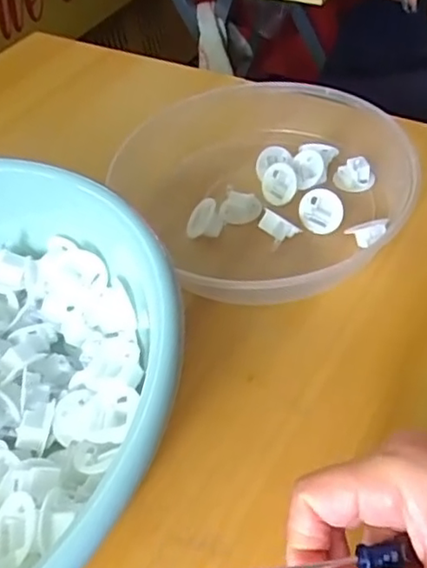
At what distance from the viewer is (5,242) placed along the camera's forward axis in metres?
0.424

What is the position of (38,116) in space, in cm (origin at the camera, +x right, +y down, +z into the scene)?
(-20.8, -20.1, 73.8)

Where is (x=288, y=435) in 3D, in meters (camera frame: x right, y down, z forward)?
(0.044, 0.087, 0.350)

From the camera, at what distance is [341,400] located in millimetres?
364

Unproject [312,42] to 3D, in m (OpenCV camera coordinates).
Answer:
(0.214, -0.525, 1.274)

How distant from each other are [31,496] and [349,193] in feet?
1.013

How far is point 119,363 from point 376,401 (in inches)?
6.03

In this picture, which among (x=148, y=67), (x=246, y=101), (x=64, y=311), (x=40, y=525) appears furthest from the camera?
(x=148, y=67)

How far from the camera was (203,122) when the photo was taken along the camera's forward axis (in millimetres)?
519

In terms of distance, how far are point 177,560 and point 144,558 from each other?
17 mm

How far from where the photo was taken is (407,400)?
0.359 meters

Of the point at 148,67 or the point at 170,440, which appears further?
the point at 148,67

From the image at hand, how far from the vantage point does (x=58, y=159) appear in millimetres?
765

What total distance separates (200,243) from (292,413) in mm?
159

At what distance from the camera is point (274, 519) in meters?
0.321

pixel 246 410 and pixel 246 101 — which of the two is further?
pixel 246 101

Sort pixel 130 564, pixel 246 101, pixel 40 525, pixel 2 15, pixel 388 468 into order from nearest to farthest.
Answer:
pixel 388 468, pixel 40 525, pixel 130 564, pixel 246 101, pixel 2 15

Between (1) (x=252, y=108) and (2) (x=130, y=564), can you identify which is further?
(1) (x=252, y=108)

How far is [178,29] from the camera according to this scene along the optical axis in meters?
1.346

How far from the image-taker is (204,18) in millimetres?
1004

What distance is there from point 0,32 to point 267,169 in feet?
2.516

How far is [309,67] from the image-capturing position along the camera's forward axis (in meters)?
1.377
